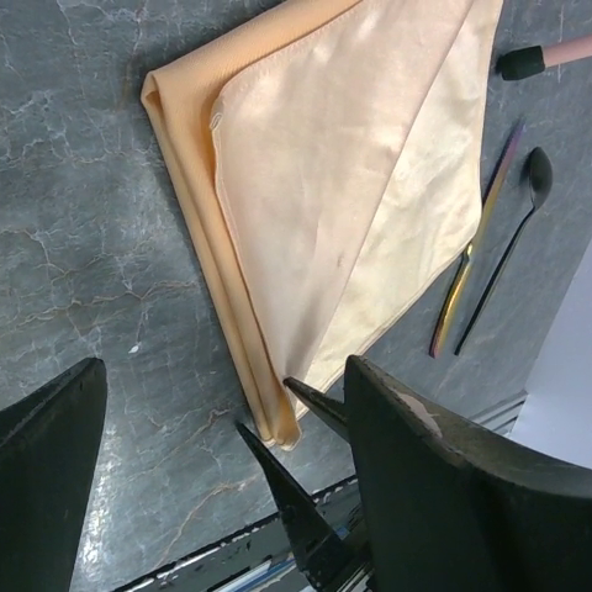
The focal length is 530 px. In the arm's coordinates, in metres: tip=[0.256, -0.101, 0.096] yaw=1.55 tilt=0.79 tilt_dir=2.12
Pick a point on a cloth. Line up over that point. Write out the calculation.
Cloth: at (317, 114)
Where the gripper would land: (75, 265)
Error right in the picture ≈ 0.132 m
Error up in the picture ≈ 0.044 m
Picture right, in the arm's axes = (cos(yaw), sin(yaw)) = (cos(1.55), sin(1.55)) = (0.021, 1.000)
Picture up, in the arm's axes = (-sin(yaw), cos(yaw)) = (-1.000, 0.021)
Move = error right × picture right + error up × picture up = 0.132 × (0.021, 1.000) + 0.044 × (-1.000, 0.021) = (-0.041, 0.133) m
Goal = tip + move = (0.256, -0.101) + (-0.041, 0.133) = (0.215, 0.032) m
Length of the move = √((-0.041)² + 0.133²) = 0.139 m
Already lined up (within 0.02 m)? 0.139 ≥ 0.02, so no
